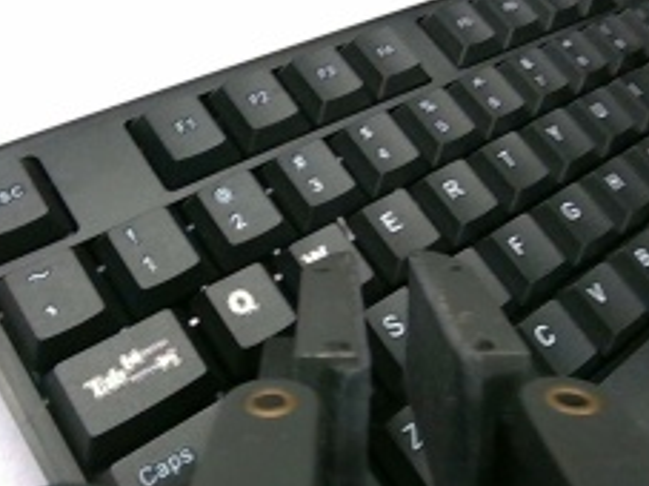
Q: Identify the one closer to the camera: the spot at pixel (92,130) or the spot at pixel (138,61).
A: It's the spot at pixel (92,130).
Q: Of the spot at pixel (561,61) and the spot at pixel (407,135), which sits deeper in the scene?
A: The spot at pixel (561,61).
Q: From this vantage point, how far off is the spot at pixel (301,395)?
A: It's about 0.068 m away.
